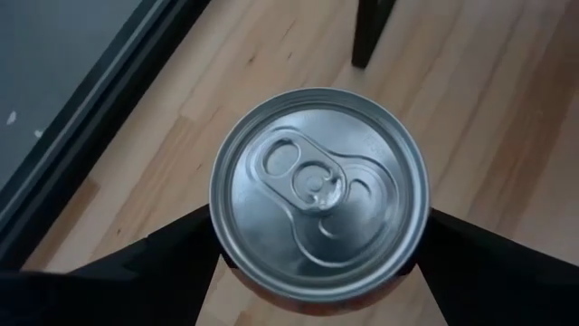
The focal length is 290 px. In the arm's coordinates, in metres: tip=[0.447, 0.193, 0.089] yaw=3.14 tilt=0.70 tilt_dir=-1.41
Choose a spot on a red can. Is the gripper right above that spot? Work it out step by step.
Red can: at (318, 196)
Spot straight below the gripper: (318, 216)
Error right in the picture ≈ 0.002 m
Error up in the picture ≈ 0.000 m
Picture right, in the arm's axes = (cos(yaw), sin(yaw)) = (cos(3.14), sin(3.14)) = (-1.000, 0.002)
Picture up, in the arm's axes = (-sin(yaw), cos(yaw)) = (-0.002, -1.000)
Move = error right × picture right + error up × picture up = 0.002 × (-1.000, 0.002) + 0.000 × (-0.002, -1.000) = (-0.002, 0.000) m
Goal = tip + move = (0.447, 0.193) + (-0.002, 0.000) = (0.445, 0.193) m
Distance to move = √((-0.002)² + 0.000²) = 0.002 m
Lined up (within 0.02 m)? 0.002 < 0.02, so yes
